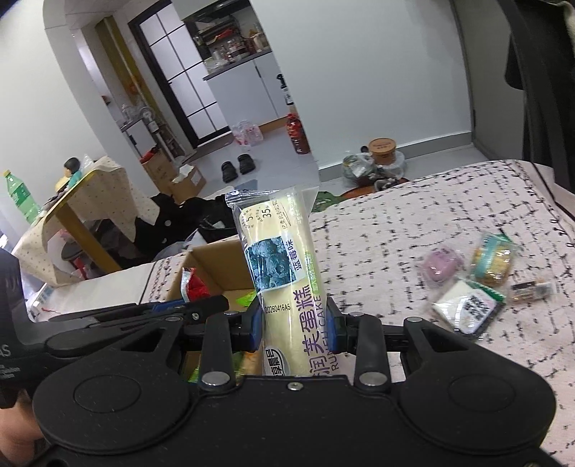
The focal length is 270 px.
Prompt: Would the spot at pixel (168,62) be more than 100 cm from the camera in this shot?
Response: Yes.

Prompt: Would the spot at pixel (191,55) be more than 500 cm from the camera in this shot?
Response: No.

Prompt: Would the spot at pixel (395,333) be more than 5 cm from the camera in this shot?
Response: Yes.

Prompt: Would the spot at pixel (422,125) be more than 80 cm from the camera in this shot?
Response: Yes.

